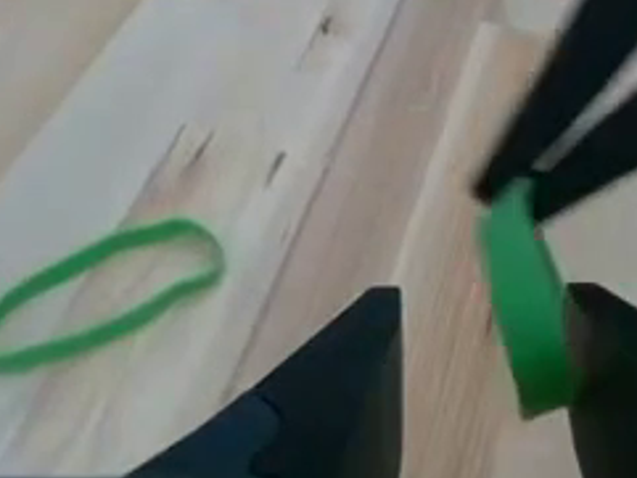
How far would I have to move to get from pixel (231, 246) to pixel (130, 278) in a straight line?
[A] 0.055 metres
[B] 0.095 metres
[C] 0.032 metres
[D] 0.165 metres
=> C
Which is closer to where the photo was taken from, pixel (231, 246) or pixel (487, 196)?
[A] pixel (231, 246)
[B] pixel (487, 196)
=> B
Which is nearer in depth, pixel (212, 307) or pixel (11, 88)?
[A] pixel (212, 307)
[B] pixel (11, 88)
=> A
